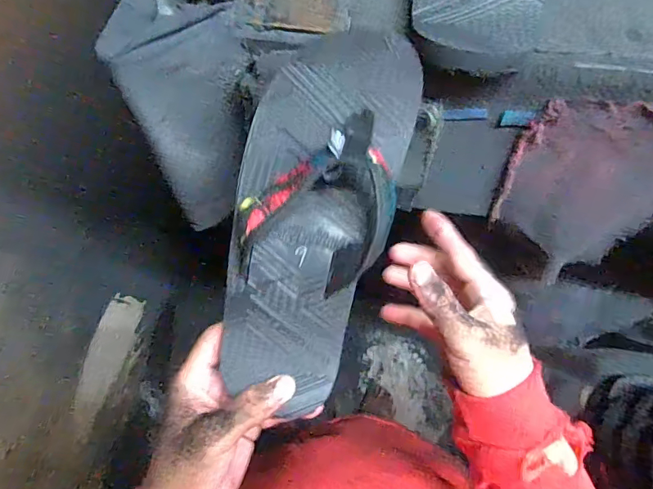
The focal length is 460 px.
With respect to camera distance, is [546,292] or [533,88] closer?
[533,88]

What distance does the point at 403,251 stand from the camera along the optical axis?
378 millimetres

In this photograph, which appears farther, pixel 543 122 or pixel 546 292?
pixel 546 292

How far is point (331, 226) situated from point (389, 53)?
4.99 inches

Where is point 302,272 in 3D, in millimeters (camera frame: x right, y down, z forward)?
(-16, 19, 311)

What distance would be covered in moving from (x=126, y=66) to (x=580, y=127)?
345 millimetres

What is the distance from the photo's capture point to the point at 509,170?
384mm

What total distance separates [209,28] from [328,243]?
0.18m

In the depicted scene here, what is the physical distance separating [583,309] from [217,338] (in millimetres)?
820

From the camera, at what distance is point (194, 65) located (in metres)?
0.35

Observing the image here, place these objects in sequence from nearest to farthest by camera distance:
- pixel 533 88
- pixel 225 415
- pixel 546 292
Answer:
pixel 225 415, pixel 533 88, pixel 546 292

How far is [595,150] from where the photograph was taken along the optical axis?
357 mm

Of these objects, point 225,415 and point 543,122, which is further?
point 543,122

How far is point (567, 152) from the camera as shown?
14.33 inches

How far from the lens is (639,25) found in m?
0.33

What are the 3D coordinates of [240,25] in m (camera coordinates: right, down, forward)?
(-0.064, -0.161, 0.336)

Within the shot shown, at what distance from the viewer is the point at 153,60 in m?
0.34

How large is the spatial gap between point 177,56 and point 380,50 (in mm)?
152

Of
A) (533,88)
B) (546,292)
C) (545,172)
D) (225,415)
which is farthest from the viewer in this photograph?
(546,292)

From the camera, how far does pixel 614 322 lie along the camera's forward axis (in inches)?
35.68

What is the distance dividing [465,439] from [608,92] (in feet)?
0.87

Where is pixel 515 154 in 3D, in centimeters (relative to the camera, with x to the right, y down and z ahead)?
(15.4, -7.4, 37.3)

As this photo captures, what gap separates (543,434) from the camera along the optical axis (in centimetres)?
28.9
